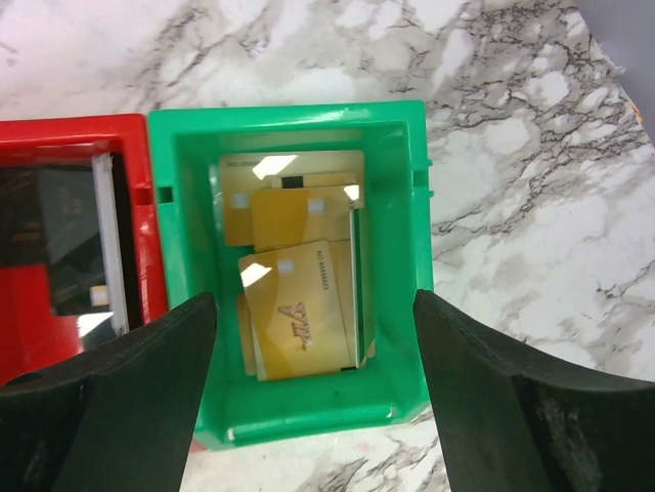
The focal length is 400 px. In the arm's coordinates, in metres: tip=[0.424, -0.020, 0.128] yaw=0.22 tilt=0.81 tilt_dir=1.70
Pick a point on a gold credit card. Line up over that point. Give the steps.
Gold credit card: pixel (290, 282)
Where the gripper would land: (306, 271)
Gap right in the image ≈ -0.010 m
Gap up in the image ≈ -0.007 m
Image right, in the arm's axes = (cos(yaw), sin(yaw)) = (cos(0.22), sin(0.22)) = (0.976, 0.218)
Image up, in the arm's axes = (-sin(yaw), cos(yaw)) = (-0.218, 0.976)
Move = gap right × image right + gap up × image up = -0.010 × (0.976, 0.218) + (-0.007) × (-0.218, 0.976) = (-0.008, -0.009) m
New position = tip + move = (0.424, -0.020) + (-0.008, -0.009) = (0.416, -0.029) m
Distance to move = √((-0.008)² + (-0.009)²) = 0.012 m
Lined up before the move (within 0.02 m)? 0.012 < 0.02, so yes
